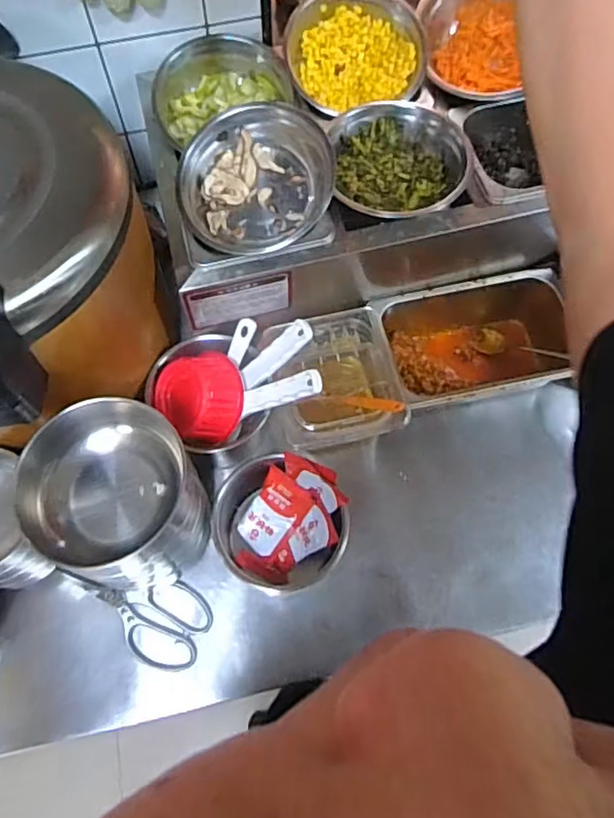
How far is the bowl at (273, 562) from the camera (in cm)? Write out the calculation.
Edge pixels: (211, 519), (349, 519)
Real size ≈ 16.9 cm
Apparent size = 349 − 211 = 138 px
Focal length ≈ 590 px
Distance = focal length × real size / apparent size = 590 × 16.9 / 138 = 72.3 cm
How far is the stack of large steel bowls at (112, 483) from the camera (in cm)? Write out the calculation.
Edge pixels: (15, 499), (208, 499)
Real size ≈ 21.5 cm
Apparent size = 208 − 15 = 193 px
Distance = focal length × real size / apparent size = 590 × 21.5 / 193 = 65.7 cm
